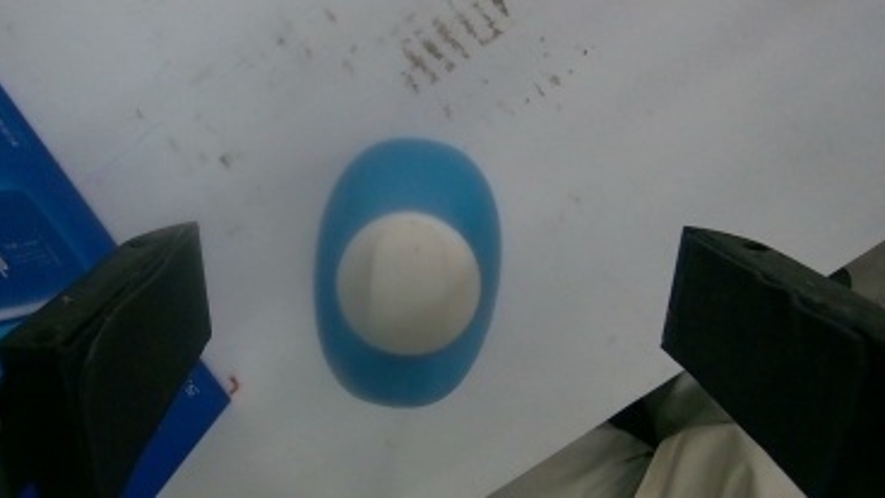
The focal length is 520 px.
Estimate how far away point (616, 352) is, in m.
0.307
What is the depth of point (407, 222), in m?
0.123
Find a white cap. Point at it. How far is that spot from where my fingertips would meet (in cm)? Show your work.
Where the fingertips would meet: pixel (427, 244), depth ≈ 11.4 cm
White cap: pixel (410, 282), depth ≈ 12.3 cm
Ahead = object depth - fingertip depth = 12.3 - 11.4 = 0.9 cm
Right of the fingertips ≈ -0.3 cm
Down from the fingertips ≈ 1.0 cm
Straight-line distance = √(ahead² + right² + down²) = √(0.9² + (-0.3)² + 1.0²) = 1.4 cm
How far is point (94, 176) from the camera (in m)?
0.309
